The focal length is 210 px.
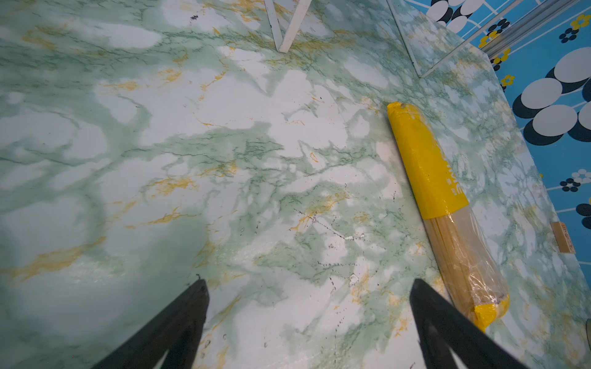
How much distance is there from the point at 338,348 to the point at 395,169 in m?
0.196

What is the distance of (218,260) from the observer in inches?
6.04

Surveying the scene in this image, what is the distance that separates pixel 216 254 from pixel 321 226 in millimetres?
94

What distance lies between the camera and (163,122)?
16.5cm

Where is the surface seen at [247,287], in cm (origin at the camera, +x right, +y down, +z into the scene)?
(-4.6, 8.3, 15.7)

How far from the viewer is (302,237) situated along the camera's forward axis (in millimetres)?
189

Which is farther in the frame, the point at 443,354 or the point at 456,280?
the point at 456,280

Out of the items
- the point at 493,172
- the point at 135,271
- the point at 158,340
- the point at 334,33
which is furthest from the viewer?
the point at 493,172

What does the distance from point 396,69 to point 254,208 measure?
32.7 centimetres

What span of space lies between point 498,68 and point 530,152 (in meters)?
0.268

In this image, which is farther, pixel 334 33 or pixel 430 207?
pixel 334 33

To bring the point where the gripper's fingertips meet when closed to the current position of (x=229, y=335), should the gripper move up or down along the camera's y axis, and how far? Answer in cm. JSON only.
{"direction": "down", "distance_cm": 5.6}

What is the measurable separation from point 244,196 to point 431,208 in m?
0.221

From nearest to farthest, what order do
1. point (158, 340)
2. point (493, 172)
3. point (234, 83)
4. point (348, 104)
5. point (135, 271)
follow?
1. point (158, 340)
2. point (135, 271)
3. point (234, 83)
4. point (348, 104)
5. point (493, 172)

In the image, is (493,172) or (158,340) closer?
(158,340)

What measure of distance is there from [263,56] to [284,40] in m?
0.029

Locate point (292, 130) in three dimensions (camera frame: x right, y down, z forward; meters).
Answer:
(-0.017, -0.040, 0.219)

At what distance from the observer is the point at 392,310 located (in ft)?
0.682

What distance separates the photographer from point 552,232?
451mm

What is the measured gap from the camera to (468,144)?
39.4cm

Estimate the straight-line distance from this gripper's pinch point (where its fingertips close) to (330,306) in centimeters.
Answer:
10.8

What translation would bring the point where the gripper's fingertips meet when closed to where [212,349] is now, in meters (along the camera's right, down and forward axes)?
(-0.063, 0.059, 0.043)

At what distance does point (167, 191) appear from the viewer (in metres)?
0.152

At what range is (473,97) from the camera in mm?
479

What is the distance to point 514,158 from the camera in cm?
48.0

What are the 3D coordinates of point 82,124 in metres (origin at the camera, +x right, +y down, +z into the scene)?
(-0.155, -0.030, 0.141)

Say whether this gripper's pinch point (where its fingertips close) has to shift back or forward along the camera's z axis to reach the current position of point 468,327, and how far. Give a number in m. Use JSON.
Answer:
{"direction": "back", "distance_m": 0.028}
